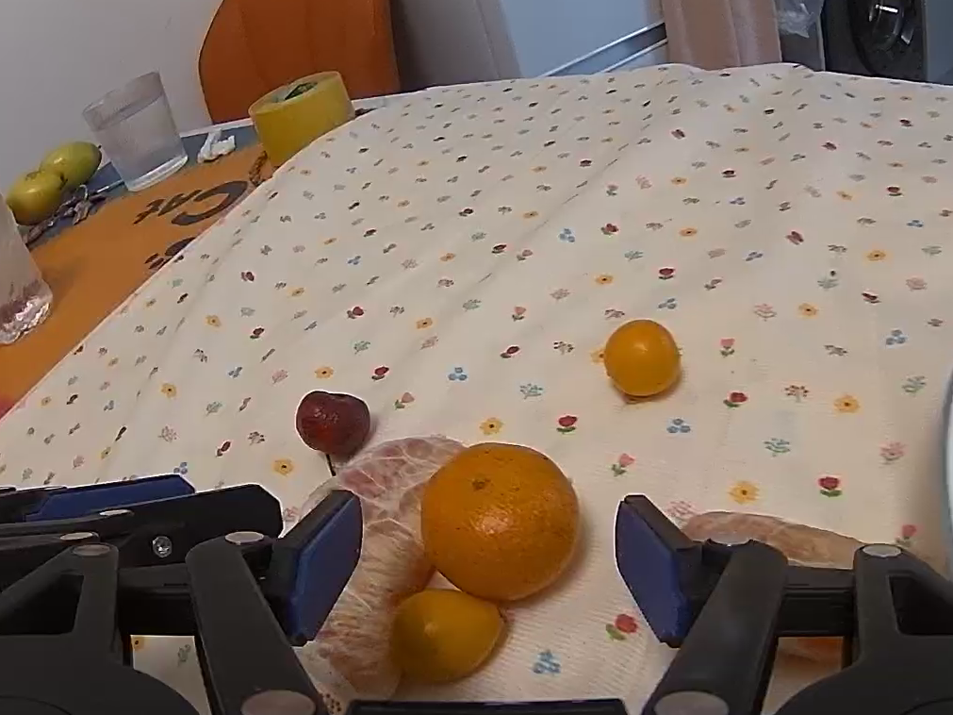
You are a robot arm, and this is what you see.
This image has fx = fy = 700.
[request] Is it wrong to say that the orange at pixel (495, 508) sits left of the red fruit at pixel (333, 424) from the camera's point of view? Answer in JSON.
[reply] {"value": "yes"}
[request] If I push the red fruit at pixel (333, 424) from its left side, will it move away from the centre or toward the centre of the photo? Answer in JSON.
[reply] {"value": "toward the centre"}
